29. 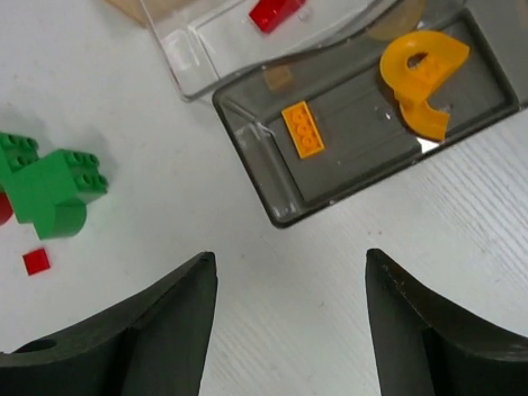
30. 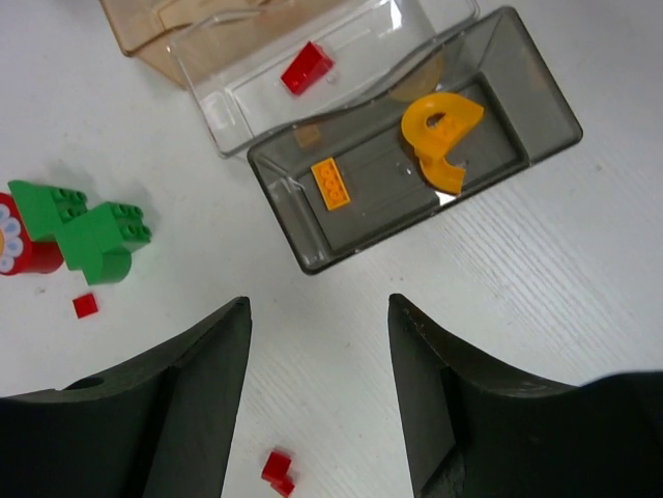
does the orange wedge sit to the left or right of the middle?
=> right
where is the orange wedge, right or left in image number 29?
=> right
